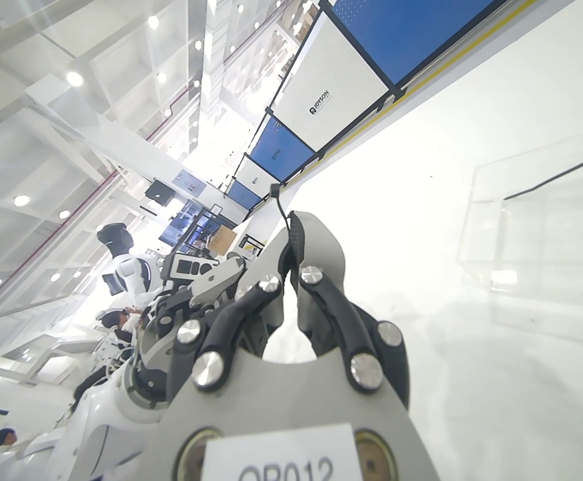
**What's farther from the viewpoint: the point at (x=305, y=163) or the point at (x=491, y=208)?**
The point at (x=305, y=163)

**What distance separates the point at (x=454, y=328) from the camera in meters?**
Approx. 0.16 meters

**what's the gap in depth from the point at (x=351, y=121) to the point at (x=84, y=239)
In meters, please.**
Approx. 2.14 meters

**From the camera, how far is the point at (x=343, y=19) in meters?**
Approx. 1.75 meters

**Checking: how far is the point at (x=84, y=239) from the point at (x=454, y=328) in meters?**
Approx. 6.79 meters

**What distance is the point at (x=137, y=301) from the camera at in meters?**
Approx. 1.30 meters

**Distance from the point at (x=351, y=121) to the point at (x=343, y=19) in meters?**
Approx. 0.96 meters

